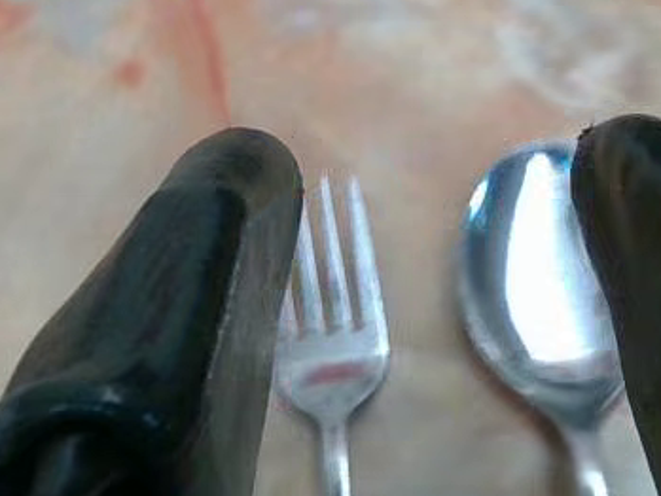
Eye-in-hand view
Input: In terms of distance from the camera, by what margin does pixel column 36, row 260 exceed pixel column 285, row 425? Tell me briefly.
Output: 41 millimeters farther.
Input: Pixel column 19, row 281 is less than 100 millimeters from camera, true? True or false?
Output: False.
Input: Does pixel column 298, row 120 sit beyond the 500 millimeters mark from the camera? True or false?
Output: False.
